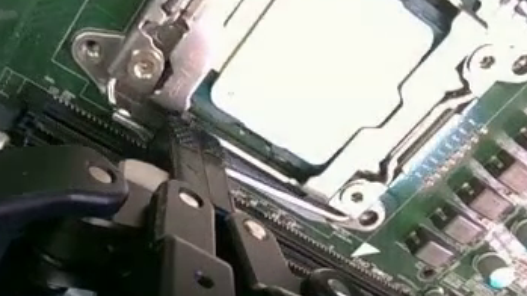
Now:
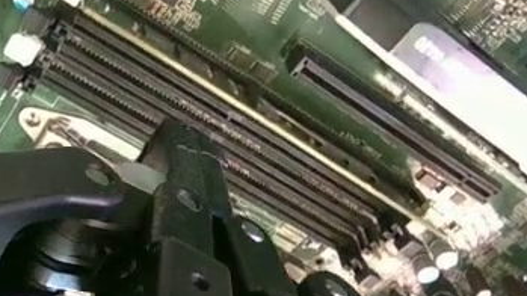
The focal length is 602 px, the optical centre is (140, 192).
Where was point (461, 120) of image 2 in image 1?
out of view
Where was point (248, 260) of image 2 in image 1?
on the gripper
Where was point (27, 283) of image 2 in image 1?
on the gripper
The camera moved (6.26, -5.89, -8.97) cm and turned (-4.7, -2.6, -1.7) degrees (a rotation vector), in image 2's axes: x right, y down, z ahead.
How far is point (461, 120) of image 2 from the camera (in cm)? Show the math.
Match in image 1: out of view, so can't triangulate
Estimated depth ~ 12.1 cm
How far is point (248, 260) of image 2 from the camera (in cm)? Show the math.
Match in image 1: it moves with the camera, so can't triangulate
Estimated depth ~ 11.2 cm
